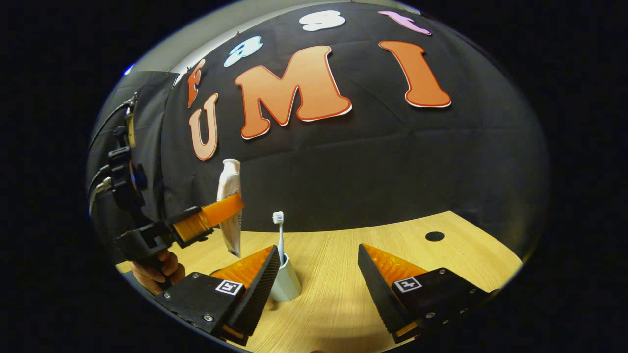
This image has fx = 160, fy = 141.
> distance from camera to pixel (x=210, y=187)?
Estimated at 574 millimetres.
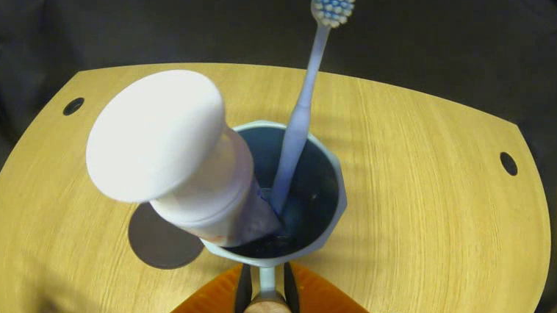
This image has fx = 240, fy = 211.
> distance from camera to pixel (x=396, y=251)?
Estimated at 173 millimetres.
